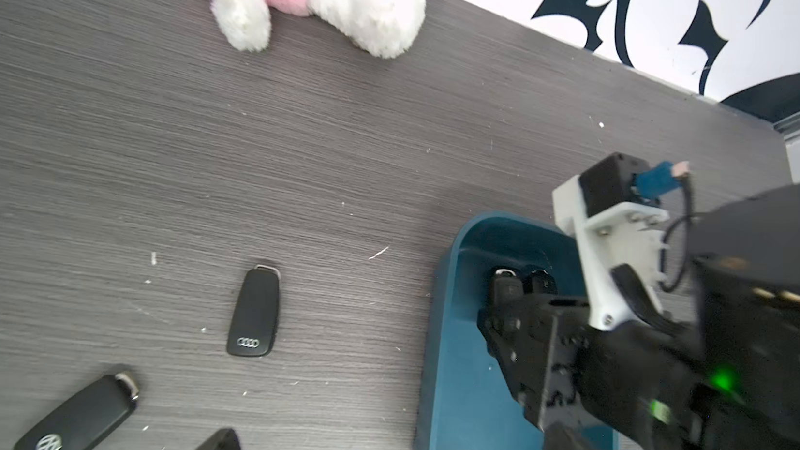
Operator: Along the approach axis only, how far from the fingertips to the black car key located at (91, 414)? Round it. Spell it out.
Robot: nine centimetres
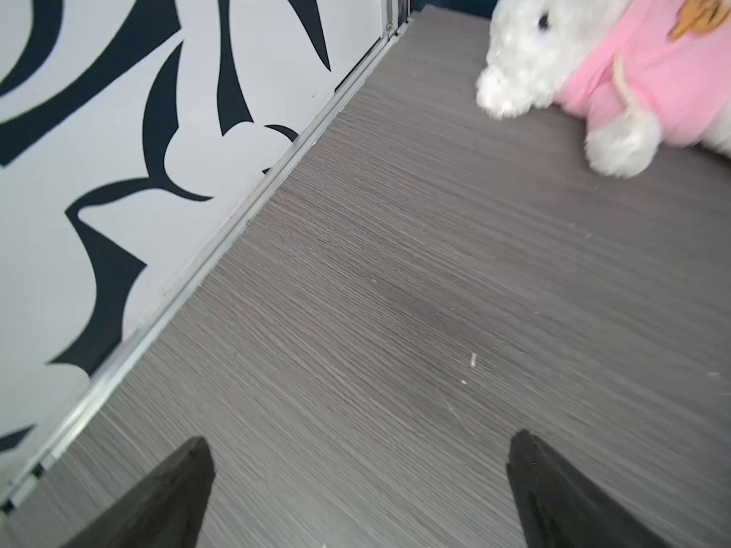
Operator: Along the approach axis only, how far from the fingertips to the pink shirt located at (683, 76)? Round it. Spell it out.
Robot: twenty-three centimetres
